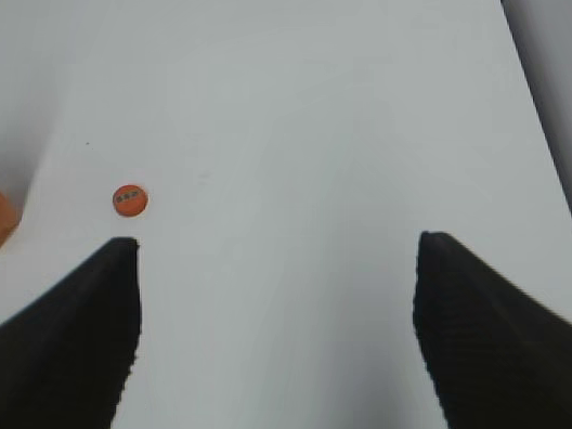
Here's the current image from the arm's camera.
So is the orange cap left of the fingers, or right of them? The answer is left.
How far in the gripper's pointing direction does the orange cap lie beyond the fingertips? Something like 33.2 cm.
